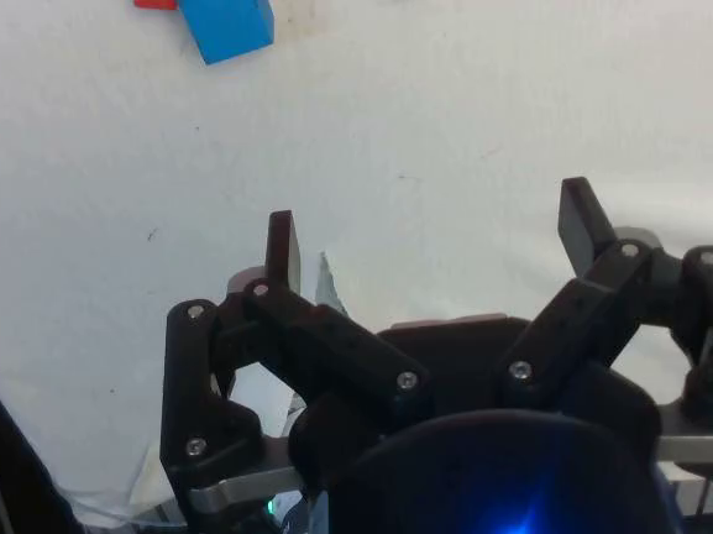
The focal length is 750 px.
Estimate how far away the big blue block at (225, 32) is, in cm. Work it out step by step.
Actual span: about 5.5 cm
Opposite edges: (192, 32), (273, 32)
Span in the image = 273 - 192 = 81 px
Distance from the camera = focal length * actual span / span in the image = 750 * 5.5 / 81 = 50.9 cm
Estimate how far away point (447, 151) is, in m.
0.629
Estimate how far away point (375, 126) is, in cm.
61.2
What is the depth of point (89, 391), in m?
0.806
